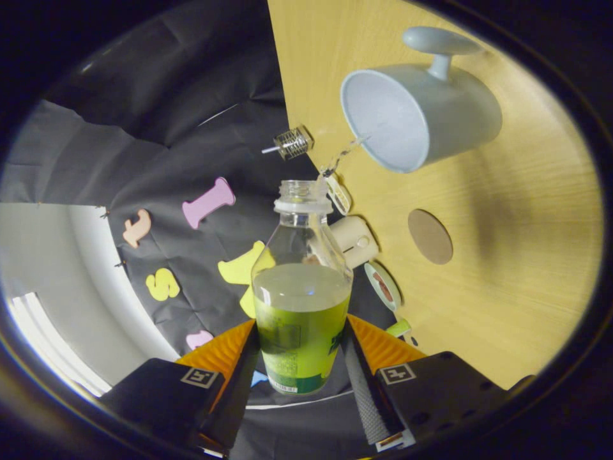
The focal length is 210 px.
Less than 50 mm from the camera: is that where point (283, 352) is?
no
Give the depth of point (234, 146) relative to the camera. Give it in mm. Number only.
840
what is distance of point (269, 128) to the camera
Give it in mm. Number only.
819
